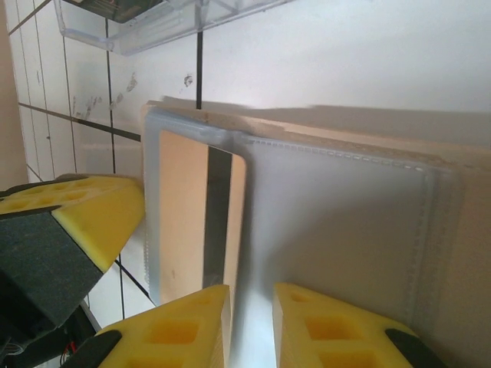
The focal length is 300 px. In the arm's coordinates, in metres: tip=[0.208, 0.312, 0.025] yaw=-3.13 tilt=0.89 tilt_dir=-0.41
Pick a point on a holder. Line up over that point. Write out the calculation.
Holder: pixel (344, 215)
Going straight down, the gripper lands at: (266, 292)
Error right in the picture ≈ 0.025 m
Error up in the picture ≈ 0.030 m
Picture right, in the arm's axes = (cos(yaw), sin(yaw)) = (cos(-3.13), sin(-3.13)) = (-1.000, -0.012)
Picture up, in the arm's axes = (-sin(yaw), cos(yaw)) = (0.012, -1.000)
Move = error right × picture right + error up × picture up = 0.025 × (-1.000, -0.012) + 0.030 × (0.012, -1.000) = (-0.025, -0.030) m
Goal = tip + move = (0.208, 0.312) + (-0.025, -0.030) = (0.183, 0.282) m
Distance to move = √((-0.025)² + (-0.030)²) = 0.039 m
Lined up before moving (within 0.02 m)? 0.039 ≥ 0.02, so no
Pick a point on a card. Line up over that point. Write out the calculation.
Card: pixel (180, 215)
Going straight down, the gripper lands at: (266, 292)
Error right in the picture ≈ -0.042 m
Error up in the picture ≈ 0.020 m
Picture right, in the arm's axes = (cos(yaw), sin(yaw)) = (cos(-3.13), sin(-3.13)) = (-1.000, -0.012)
Picture up, in the arm's axes = (-sin(yaw), cos(yaw)) = (0.012, -1.000)
Move = error right × picture right + error up × picture up = -0.042 × (-1.000, -0.012) + 0.020 × (0.012, -1.000) = (0.042, -0.019) m
Goal = tip + move = (0.208, 0.312) + (0.042, -0.019) = (0.250, 0.293) m
Distance to move = √(0.042² + (-0.019)²) = 0.046 m
Lined up before moving (within 0.02 m)? 0.046 ≥ 0.02, so no
